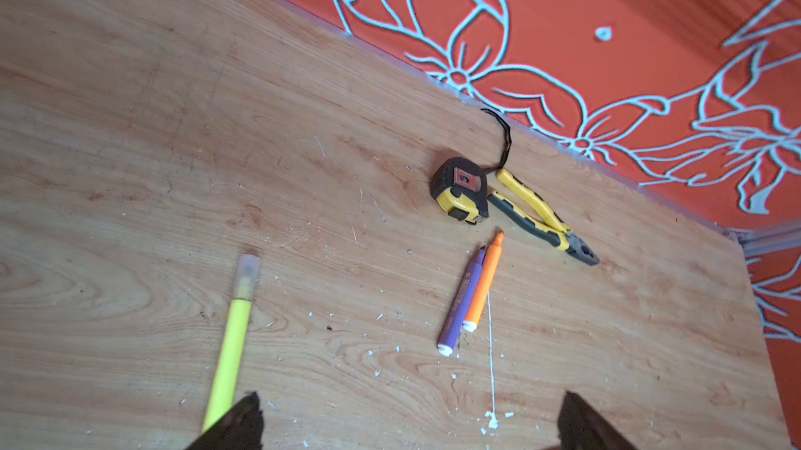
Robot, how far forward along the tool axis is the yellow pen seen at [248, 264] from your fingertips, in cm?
17.0

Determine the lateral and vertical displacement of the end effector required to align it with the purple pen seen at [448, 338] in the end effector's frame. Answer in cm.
right 4.6, down 13.5

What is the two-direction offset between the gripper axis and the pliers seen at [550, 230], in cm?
right 18.9, down 8.5

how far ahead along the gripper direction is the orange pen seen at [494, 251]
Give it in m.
0.249

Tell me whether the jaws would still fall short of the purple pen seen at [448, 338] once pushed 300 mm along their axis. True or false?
false

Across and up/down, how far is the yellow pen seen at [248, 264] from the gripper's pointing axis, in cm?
left 13.4, down 5.5

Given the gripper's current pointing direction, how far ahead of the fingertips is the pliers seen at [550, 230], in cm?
29.2

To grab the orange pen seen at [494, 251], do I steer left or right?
right

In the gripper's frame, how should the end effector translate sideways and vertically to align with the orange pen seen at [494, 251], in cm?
right 10.7, down 8.9

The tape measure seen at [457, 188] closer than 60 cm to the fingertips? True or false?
true

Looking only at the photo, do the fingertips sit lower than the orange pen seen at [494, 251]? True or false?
true

